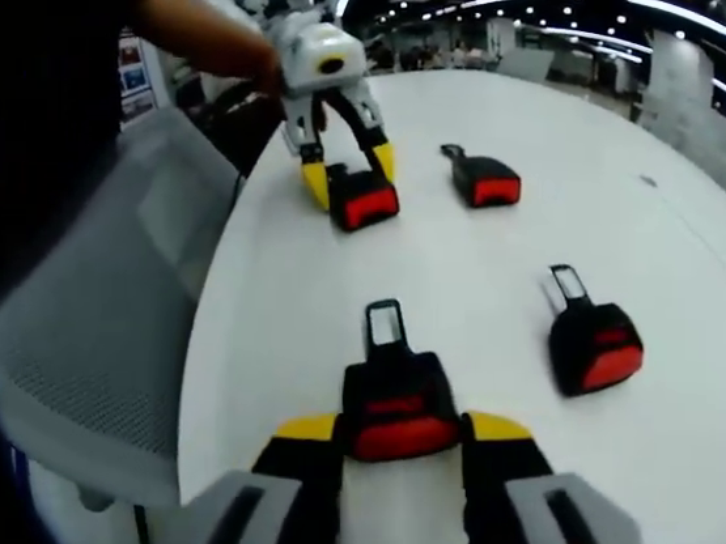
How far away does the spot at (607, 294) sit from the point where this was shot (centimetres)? 13.6 centimetres.
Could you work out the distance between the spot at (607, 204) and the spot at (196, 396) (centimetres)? 41.4 centimetres.
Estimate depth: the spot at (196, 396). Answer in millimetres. 150 millimetres.
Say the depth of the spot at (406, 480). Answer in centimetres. 9.8 centimetres.
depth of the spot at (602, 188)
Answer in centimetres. 22.6 centimetres.
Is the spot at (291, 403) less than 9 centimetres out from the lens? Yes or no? No.
